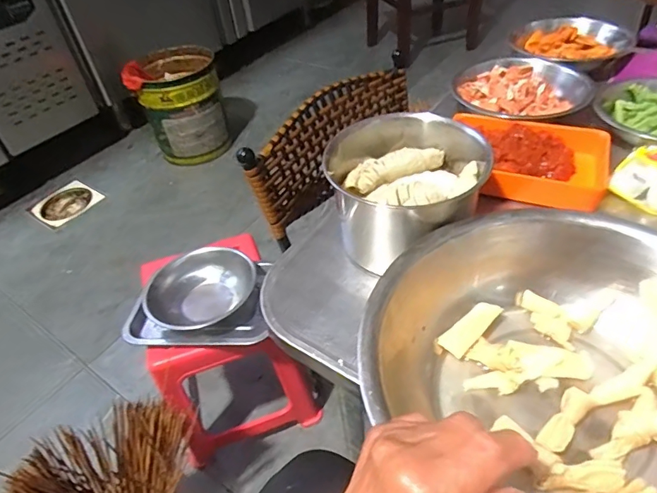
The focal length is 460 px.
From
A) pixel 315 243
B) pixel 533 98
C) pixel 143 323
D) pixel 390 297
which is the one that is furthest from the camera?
pixel 143 323

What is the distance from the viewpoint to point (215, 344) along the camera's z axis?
2.350ft

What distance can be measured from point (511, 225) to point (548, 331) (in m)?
0.097

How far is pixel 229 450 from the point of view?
0.878 meters

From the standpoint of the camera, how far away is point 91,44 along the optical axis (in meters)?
1.625

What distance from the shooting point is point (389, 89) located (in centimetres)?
78.2

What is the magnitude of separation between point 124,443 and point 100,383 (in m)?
0.414

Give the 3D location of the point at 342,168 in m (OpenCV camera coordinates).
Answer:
(0.015, -0.084, 0.494)

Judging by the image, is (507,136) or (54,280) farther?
(54,280)

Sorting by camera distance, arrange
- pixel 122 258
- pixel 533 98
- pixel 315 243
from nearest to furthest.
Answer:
1. pixel 315 243
2. pixel 533 98
3. pixel 122 258

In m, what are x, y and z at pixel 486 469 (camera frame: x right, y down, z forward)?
(0.074, 0.104, 0.213)

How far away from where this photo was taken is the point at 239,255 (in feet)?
2.631

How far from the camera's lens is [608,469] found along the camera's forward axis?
310mm

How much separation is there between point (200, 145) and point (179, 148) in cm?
7.4

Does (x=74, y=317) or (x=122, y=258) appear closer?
(x=74, y=317)

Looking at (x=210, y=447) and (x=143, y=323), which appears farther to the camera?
(x=210, y=447)

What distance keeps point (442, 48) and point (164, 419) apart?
1.935 meters

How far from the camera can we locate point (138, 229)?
4.742 feet

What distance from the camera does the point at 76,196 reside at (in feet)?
5.200

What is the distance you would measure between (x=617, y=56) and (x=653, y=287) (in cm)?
52.2

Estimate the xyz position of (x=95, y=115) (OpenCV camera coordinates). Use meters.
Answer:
(-0.879, -0.491, 1.720)

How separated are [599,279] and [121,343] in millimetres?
1035

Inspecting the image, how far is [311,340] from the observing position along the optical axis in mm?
427
